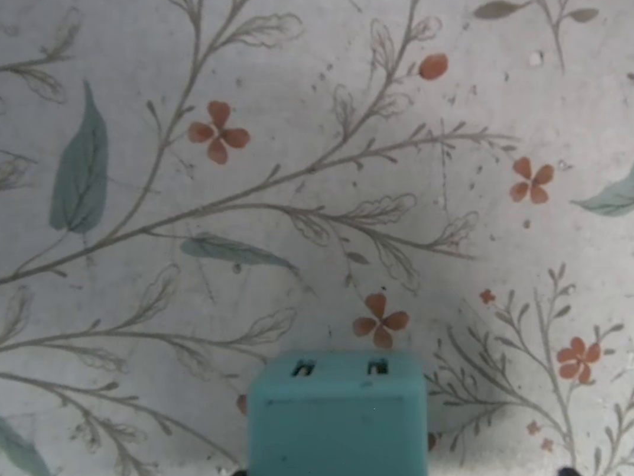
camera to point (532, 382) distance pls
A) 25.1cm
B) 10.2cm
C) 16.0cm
B
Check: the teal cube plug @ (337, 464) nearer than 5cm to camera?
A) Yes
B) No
B
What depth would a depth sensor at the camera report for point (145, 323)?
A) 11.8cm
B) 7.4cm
A
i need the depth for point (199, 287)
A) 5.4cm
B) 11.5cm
B
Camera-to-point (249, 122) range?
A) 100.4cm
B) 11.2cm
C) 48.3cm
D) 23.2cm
B
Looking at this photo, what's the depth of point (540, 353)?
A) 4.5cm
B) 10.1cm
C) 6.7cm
B
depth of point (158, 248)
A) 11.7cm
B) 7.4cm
A
